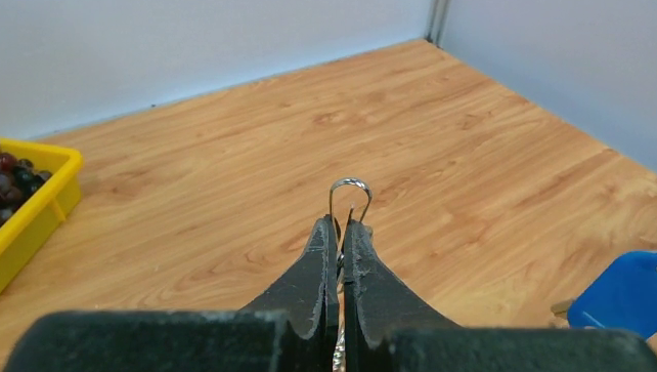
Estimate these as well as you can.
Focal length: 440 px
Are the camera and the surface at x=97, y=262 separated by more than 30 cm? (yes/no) yes
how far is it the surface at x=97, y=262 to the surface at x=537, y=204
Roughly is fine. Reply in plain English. Approximately 54 cm.
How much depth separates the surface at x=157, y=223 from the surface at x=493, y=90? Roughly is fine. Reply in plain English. 29 cm farther.
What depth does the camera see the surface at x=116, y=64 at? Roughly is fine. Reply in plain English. Approximately 65 cm.
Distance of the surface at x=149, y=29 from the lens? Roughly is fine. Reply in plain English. 64 cm, roughly.
